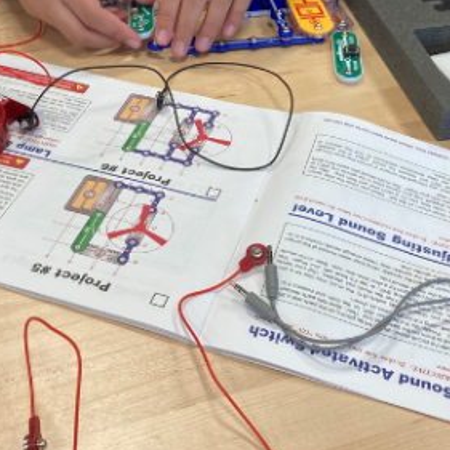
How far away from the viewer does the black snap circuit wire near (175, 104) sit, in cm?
67.7 cm

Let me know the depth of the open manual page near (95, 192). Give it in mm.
613 mm

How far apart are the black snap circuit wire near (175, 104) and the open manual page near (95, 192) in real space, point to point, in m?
0.094 m

